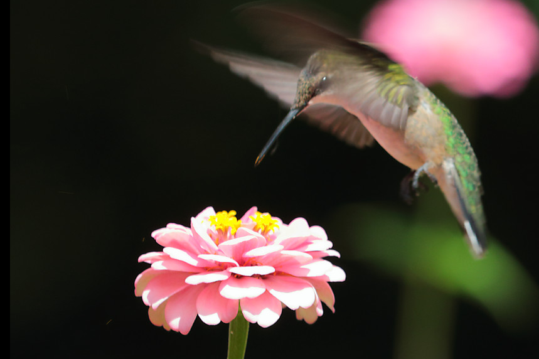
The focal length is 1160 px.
<question>Sanity check: how long is the hummingbird really in mm? Reply in plain English.</question>
<answer>I'd put the hummingbird at 77 mm.</answer>
<question>Which is nearer in depth, the hummingbird or the blurred green stem at (430, 300)? Reply in plain English.</question>
<answer>The hummingbird is nearer the lens.</answer>
